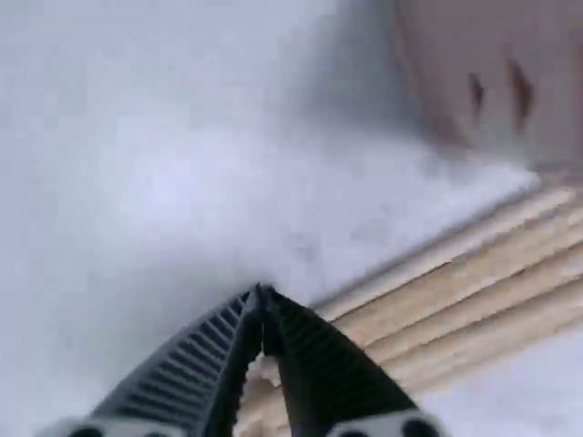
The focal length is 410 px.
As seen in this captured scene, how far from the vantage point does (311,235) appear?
0.388 ft

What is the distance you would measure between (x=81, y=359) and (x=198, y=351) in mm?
63

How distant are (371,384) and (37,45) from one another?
114mm

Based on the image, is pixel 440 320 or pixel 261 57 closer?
pixel 261 57

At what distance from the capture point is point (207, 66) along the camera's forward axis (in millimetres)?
103

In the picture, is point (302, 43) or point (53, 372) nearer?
point (302, 43)

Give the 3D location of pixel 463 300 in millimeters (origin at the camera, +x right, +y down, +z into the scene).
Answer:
(51, 24, 124)

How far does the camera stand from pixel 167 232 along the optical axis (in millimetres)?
120

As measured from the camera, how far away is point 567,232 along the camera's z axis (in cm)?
11.6

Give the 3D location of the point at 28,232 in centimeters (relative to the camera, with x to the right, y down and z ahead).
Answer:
(-7.7, 0.4, 12.1)

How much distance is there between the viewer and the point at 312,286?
0.123 metres

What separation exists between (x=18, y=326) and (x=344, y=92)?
0.404ft

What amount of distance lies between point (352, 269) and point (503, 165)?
50mm

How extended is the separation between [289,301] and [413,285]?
3.7 cm

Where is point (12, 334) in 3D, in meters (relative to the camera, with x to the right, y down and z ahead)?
(-0.090, 0.037, 0.132)

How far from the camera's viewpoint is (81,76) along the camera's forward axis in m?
0.106

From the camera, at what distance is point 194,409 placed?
82mm

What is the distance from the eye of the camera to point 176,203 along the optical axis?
0.117m

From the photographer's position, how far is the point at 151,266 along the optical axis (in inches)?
4.86

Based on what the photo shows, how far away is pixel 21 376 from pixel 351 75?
142 millimetres
